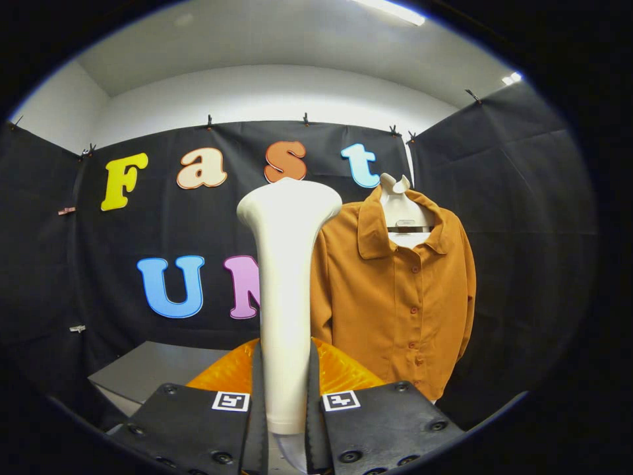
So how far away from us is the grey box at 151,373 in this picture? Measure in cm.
29.2 centimetres
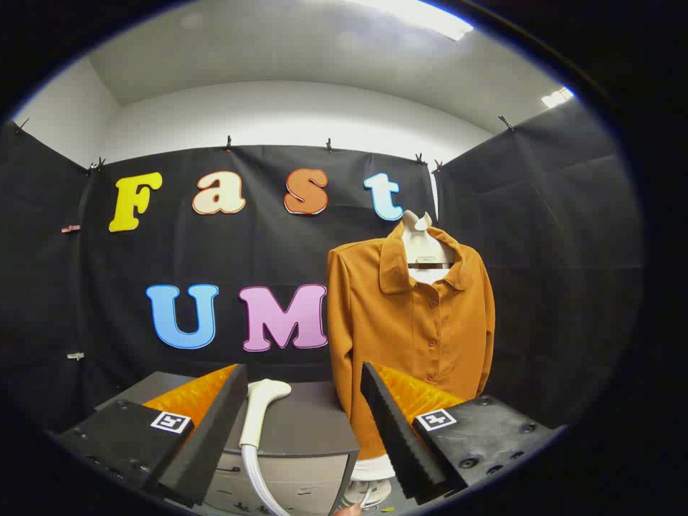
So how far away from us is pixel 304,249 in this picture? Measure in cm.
102.2 centimetres
